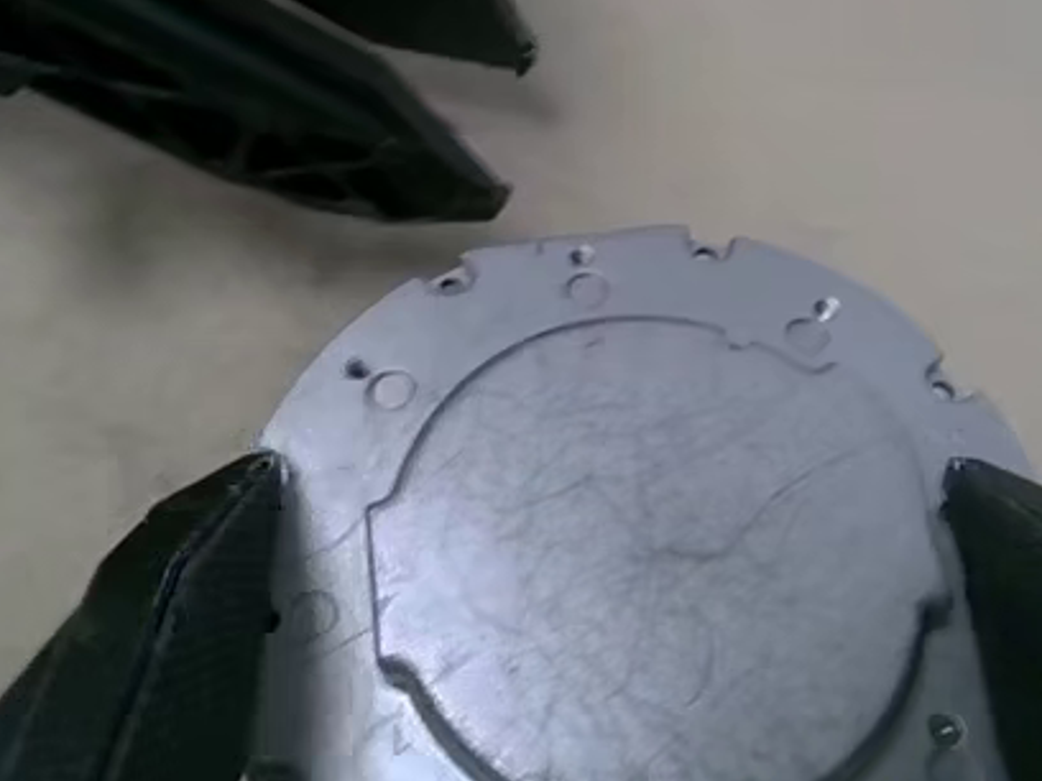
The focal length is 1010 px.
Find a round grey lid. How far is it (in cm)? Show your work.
Pixel: (626, 680)
Opposite edges: (278, 591), (960, 595)
Size in the image = sqrt((960 - 278)^2 + (595 - 591)^2) = 682 px
Physical size ≈ 6.5 cm
Distance = focal length * physical size / size in the image = 1010 * 6.5 / 682 = 9.6 cm
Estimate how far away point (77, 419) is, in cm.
14.9
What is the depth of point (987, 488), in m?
0.092
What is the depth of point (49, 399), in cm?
15.1
